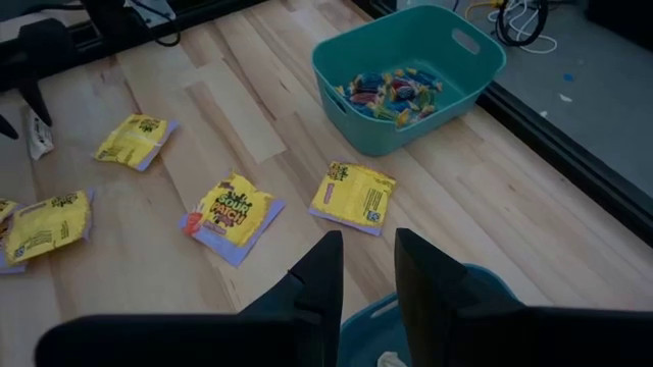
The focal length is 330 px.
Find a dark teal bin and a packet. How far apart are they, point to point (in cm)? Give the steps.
Dark teal bin: pixel (406, 40), depth: about 45.2 cm
Packet: pixel (350, 200), depth: about 35.7 cm
Difference across the image: about 23.0 cm
Depth difference = 45.2 - 35.7 = 9.5 cm
Total distance = sqrt(difference across the image^2 + depth difference^2) = sqrt(23.0^2 + 9.5^2) = 24.9 cm
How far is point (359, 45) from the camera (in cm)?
41.8
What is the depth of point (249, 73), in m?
0.48
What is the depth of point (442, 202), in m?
0.37
